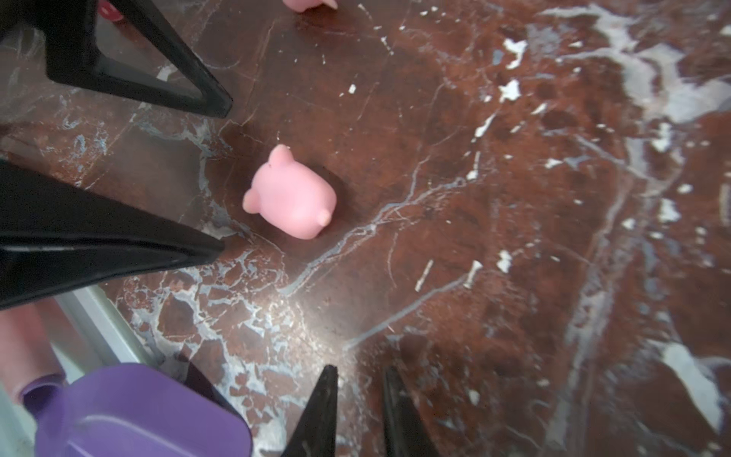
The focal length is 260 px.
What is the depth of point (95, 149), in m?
0.18
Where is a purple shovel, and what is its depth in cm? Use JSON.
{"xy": [125, 411], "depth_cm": 11.2}
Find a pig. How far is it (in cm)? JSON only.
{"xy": [290, 195], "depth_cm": 11.6}
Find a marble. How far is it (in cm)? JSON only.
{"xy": [514, 135], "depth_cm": 12.6}
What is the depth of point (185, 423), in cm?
11.6
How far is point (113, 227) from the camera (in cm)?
7.5
